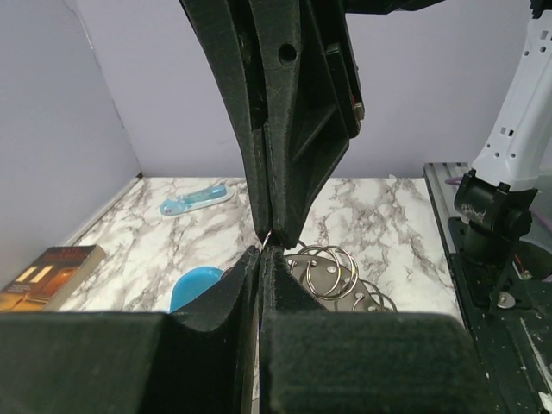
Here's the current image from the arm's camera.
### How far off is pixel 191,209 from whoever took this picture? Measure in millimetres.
747 mm

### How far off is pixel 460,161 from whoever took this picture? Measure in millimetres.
761 mm

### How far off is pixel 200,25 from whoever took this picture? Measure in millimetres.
151 mm

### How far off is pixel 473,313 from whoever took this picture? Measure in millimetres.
452 mm

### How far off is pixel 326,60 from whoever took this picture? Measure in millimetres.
163 mm

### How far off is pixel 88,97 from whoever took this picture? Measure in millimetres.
766 mm

